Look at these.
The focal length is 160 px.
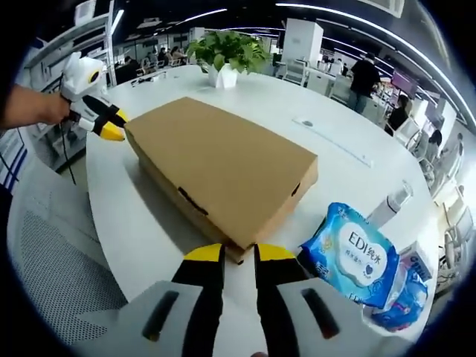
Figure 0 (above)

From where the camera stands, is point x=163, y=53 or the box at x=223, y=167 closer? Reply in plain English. The box at x=223, y=167 is nearer the lens.
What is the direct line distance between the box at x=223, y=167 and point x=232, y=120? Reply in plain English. Somewhere around 101 mm.
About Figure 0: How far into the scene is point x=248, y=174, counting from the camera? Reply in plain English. It's roughly 151 mm from the lens.
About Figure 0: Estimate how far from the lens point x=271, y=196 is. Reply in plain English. I'd estimate 135 mm.
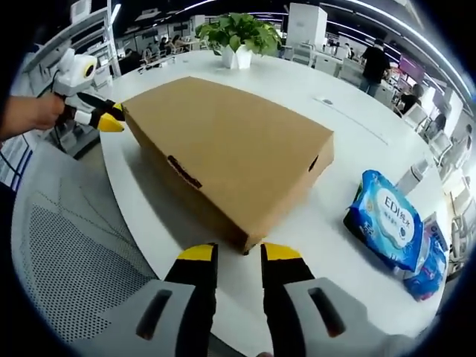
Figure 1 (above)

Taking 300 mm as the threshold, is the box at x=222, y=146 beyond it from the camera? No.
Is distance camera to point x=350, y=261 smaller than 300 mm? Yes.
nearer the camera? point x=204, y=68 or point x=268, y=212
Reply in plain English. Pretty sure it's point x=268, y=212.
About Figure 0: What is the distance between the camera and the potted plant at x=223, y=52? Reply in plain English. About 502 mm.
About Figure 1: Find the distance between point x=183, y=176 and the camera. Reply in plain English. Somewhere near 110 mm.
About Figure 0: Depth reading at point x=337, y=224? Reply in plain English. That's 178 mm.
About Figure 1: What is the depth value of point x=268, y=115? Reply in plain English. Somewhere near 162 mm.
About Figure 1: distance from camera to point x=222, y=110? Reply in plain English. I'd estimate 167 mm.
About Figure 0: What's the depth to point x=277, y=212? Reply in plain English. About 125 mm.
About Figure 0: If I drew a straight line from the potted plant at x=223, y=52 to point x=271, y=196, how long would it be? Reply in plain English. approx 653 mm
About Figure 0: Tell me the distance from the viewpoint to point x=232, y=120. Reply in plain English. The camera is 224 mm from point x=232, y=120.
